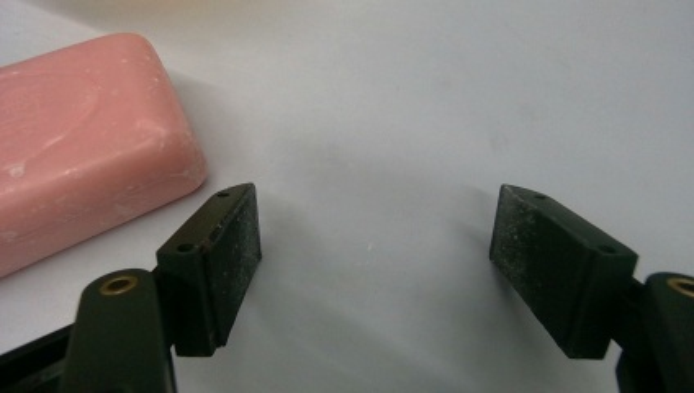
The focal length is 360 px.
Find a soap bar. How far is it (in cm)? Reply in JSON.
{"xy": [102, 159], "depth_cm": 8.8}
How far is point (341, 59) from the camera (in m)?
0.142
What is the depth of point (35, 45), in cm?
14.5
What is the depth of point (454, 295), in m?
0.100
